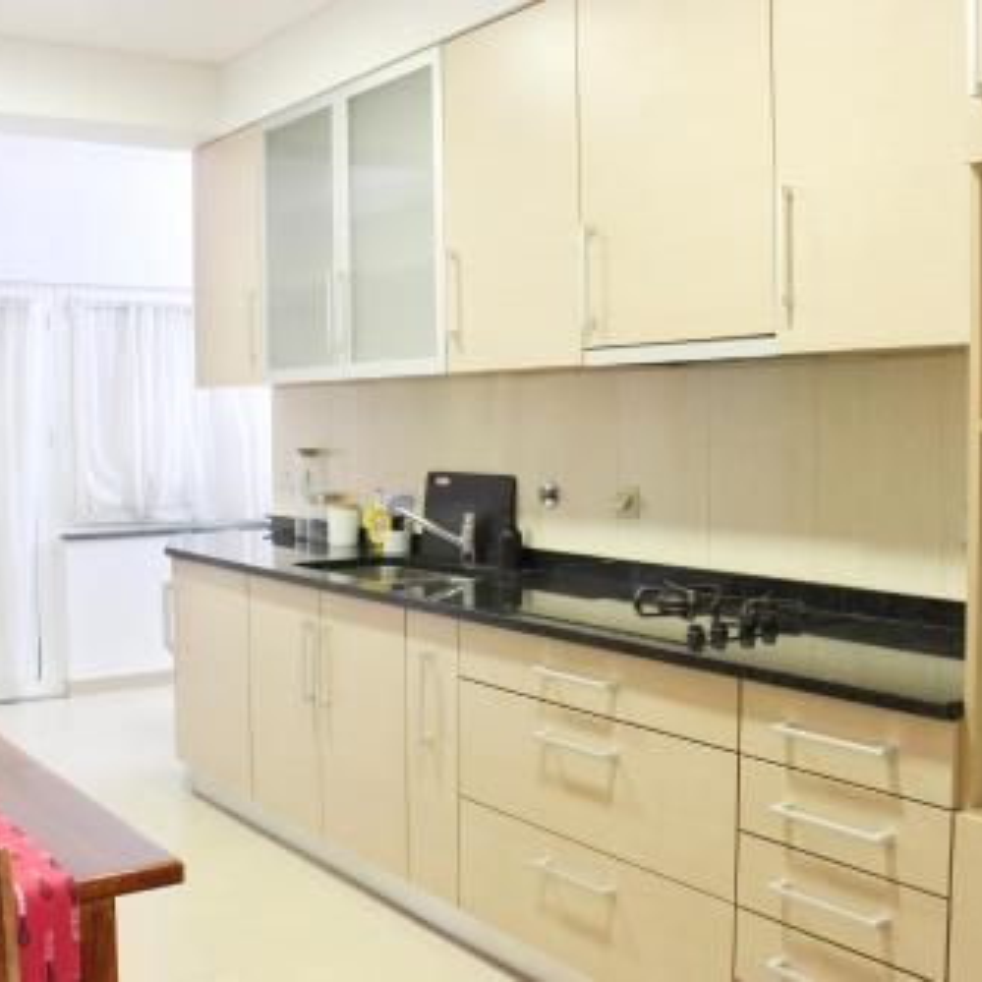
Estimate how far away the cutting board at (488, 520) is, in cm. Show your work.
Opposite edges: (414, 542), (519, 541)
Real span ~ 31.6 cm
Apparent span = sqrt((519 - 414)**2 + (542 - 541)**2) = 105 px
Focal length ~ 1310 px
Distance from the camera = focal length * real span / apparent span = 1310 * 31.6 / 105 = 394.2 cm
